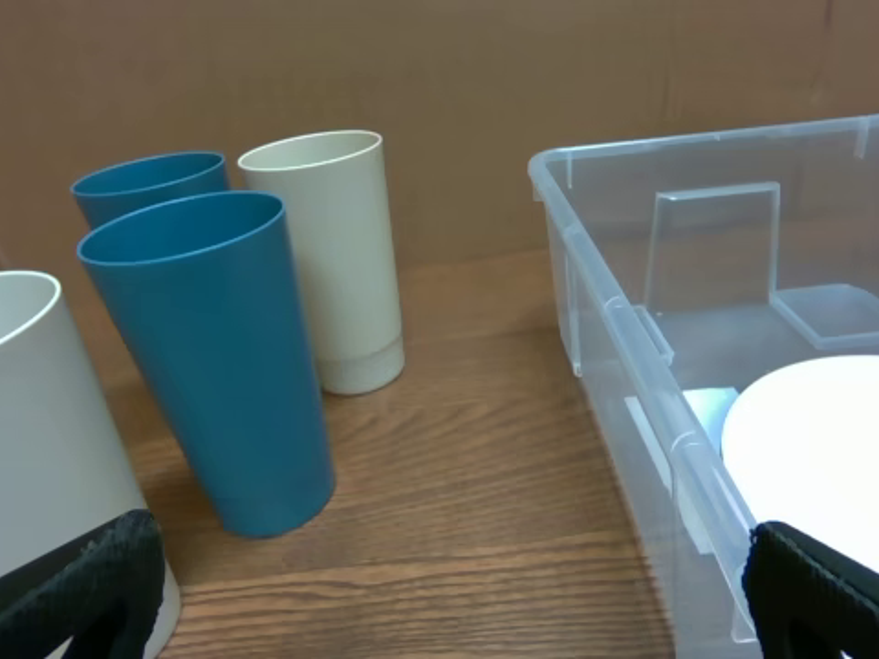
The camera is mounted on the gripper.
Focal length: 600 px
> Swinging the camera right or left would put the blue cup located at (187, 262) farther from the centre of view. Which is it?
right
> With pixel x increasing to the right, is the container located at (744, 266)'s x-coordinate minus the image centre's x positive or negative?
positive
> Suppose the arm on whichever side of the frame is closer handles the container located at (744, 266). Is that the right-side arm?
yes
